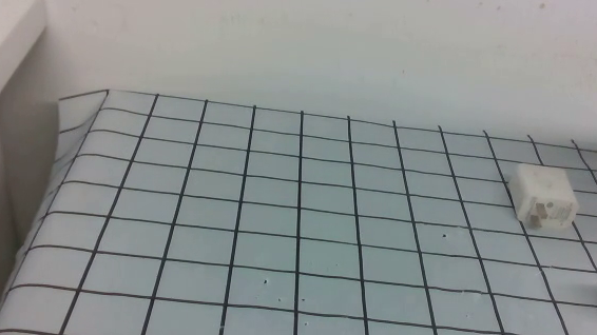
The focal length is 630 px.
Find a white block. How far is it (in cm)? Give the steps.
Pixel: (543, 197)
Edge pixels: (510, 193), (576, 200)
Size in pixels = sqrt((576 - 510)**2 + (200 - 193)**2) = 66 px
True size ~ 5.8 cm
Depth = focal length * true size / size in pixels = 630 * 5.8 / 66 = 55.4 cm
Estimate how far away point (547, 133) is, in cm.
73.4
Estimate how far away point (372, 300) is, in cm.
47.1
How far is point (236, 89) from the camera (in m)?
0.69
